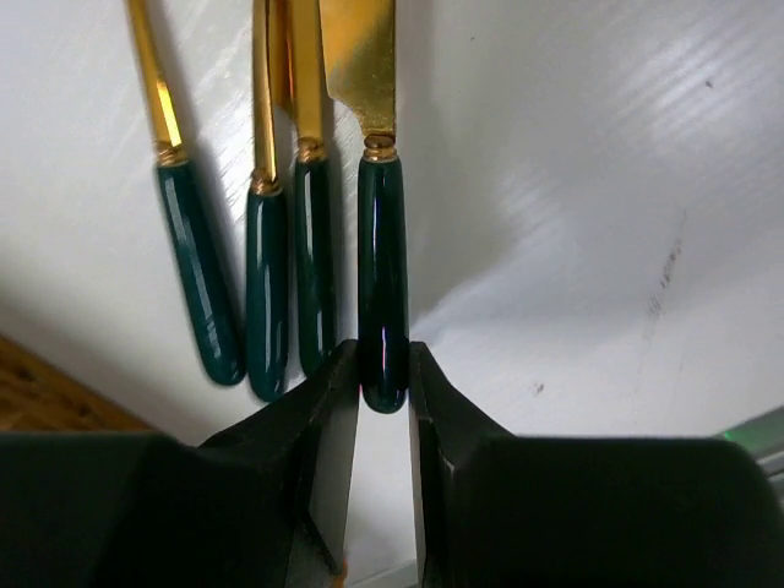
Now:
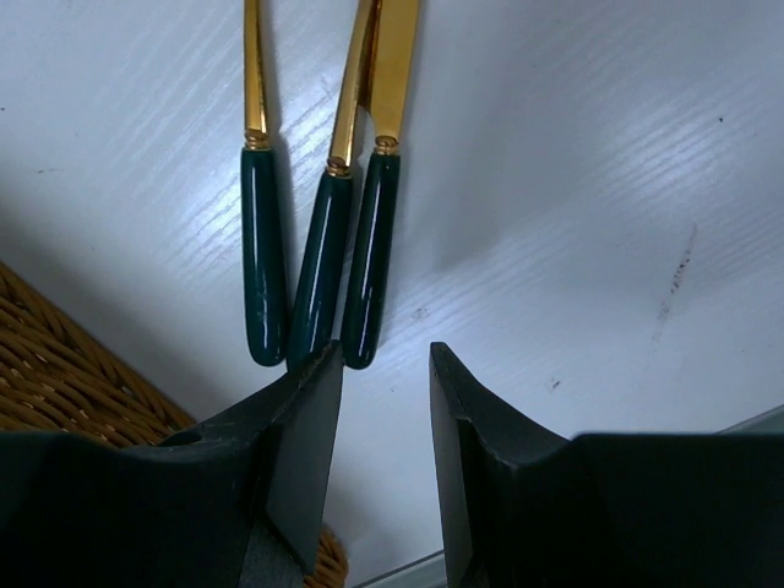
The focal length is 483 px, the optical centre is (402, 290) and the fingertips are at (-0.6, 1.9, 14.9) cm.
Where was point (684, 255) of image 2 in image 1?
[674, 245]
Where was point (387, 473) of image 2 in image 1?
[373, 479]
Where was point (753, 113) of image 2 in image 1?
[749, 72]
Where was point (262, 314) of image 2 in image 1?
[211, 337]
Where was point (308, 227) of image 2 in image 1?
[245, 249]
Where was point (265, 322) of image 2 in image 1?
[215, 345]
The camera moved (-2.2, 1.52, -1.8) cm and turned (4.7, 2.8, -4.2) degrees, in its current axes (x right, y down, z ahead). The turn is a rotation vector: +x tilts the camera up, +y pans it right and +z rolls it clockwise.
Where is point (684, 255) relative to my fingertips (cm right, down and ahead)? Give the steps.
Match in image 1: (674, 245)
Lens distortion: small
With the camera's turn undone = (674, 245) rotated by (-4.7, -2.8, 4.2) degrees = (644, 304)
Parallax in y = 304 - 255 = 49 px
Pixels from centre = 304 - 290 = 14 px
Depth = (focal length * move down - pixels from centre * move ahead) / parallax = (483 * 1.52 - 14 * (-1.8)) / 49 = (734.16 - (-25.2)) / 49 = 759.36 / 49 = 15.5 cm
Right of the camera = (x - centre x) * depth / focal length = (684 - 402) * 15.5 / 483 = 9.0 cm
Down from the camera = (y - centre y) * depth / focal length = (255 - 290) * 15.5 / 483 = -1.1 cm
From the fingertips = (right, down, depth) - fingertips = (9.0, -1.1, 15.5) - (-0.6, 1.9, 14.9) = (9.6, -3.0, 0.6) cm
Between the fingers? no
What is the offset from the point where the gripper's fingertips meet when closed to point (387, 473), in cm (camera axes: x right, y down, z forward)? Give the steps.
Match in image 1: (373, 479)
Lens distortion: small
With the camera's turn undone = (373, 479) rotated by (-4.7, -2.8, 4.2) degrees = (332, 524)
Parallax in x = 332 - 387 = -55 px
Pixels from centre = 332 - 402 = -70 px
Depth = (focal length * move right - pixels from centre * move ahead) / parallax = (483 * (-2.2) - (-70) * (-1.8)) / (-55) = (-1062.6 - 126) / (-55) = -1188.6 / (-55) = 21.6 cm
Right of the camera = (x - centre x) * depth / focal length = (387 - 402) * 21.6 / 483 = -0.7 cm
Down from the camera = (y - centre y) * depth / focal length = (473 - 290) * 21.6 / 483 = 8.2 cm
From the fingertips = (right, down, depth) - fingertips = (-0.7, 8.2, 21.6) - (-0.6, 1.9, 14.9) = (-0.1, 6.3, 6.7) cm
Between the fingers? no
